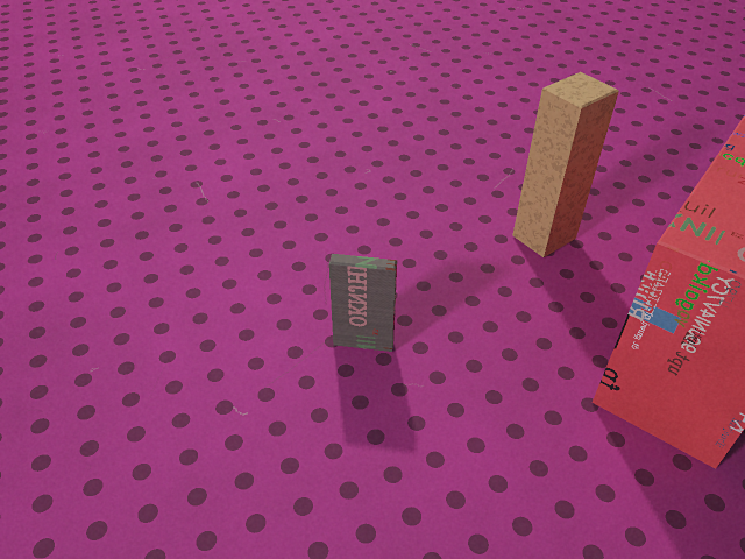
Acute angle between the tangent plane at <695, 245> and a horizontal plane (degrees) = 0
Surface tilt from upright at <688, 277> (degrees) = 0
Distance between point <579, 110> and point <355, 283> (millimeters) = 120
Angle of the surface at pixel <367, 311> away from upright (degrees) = 0
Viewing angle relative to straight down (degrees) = 46
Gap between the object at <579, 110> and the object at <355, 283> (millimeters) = 96
